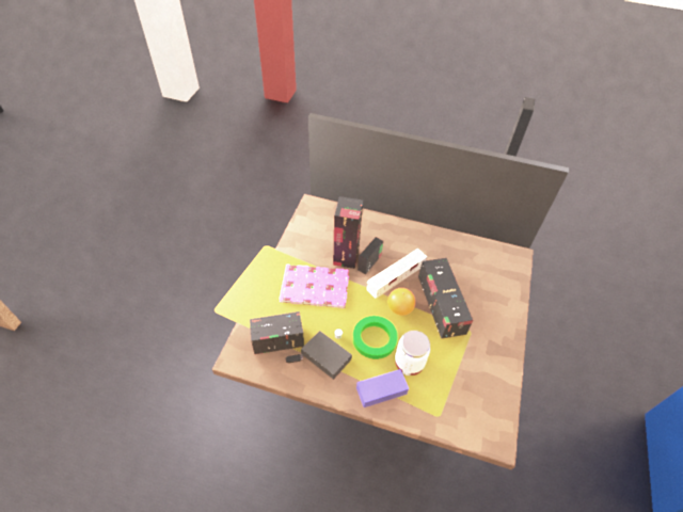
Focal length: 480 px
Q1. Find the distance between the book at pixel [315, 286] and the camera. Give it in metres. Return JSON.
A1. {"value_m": 1.35}

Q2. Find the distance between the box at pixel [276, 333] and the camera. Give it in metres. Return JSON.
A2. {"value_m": 1.18}

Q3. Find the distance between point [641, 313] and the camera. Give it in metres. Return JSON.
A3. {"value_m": 2.26}

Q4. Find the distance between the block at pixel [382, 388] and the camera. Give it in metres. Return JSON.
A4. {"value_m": 1.14}

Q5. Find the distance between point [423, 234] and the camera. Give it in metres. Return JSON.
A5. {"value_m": 1.50}

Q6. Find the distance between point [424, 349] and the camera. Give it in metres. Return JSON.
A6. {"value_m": 1.13}

